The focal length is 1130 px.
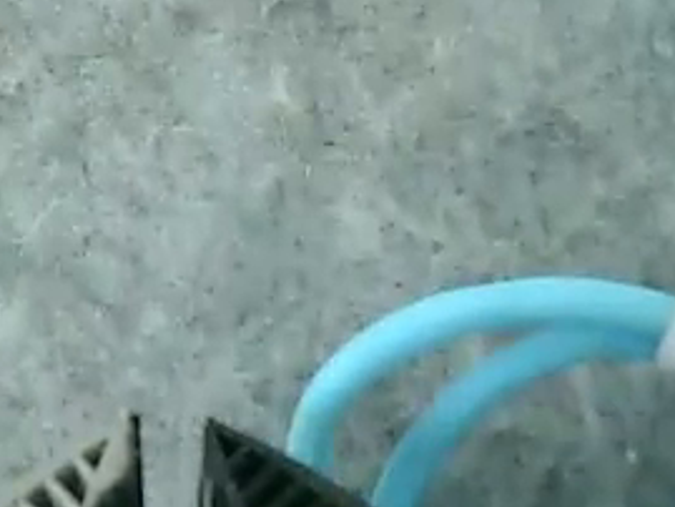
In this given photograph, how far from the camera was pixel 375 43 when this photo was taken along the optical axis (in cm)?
19.2

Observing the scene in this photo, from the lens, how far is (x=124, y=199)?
0.623 ft

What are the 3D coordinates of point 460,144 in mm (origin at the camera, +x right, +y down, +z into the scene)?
(20, -18, 183)

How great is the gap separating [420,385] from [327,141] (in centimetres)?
4.5

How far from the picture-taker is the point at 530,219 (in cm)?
17.7

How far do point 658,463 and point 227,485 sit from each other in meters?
0.072

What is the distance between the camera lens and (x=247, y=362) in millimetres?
176

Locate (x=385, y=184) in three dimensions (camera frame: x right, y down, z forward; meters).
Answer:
(0.008, -0.011, 0.183)

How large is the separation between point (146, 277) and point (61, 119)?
3.5 cm

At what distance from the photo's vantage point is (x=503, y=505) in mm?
163

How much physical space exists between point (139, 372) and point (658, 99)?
0.303 ft

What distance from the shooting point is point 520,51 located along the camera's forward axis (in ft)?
0.615

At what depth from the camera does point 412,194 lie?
18.2 cm

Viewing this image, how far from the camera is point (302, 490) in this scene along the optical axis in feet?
0.378

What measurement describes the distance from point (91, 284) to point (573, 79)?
85 mm

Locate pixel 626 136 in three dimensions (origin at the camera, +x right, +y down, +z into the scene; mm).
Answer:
(45, -18, 180)

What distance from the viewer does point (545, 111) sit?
0.601 feet
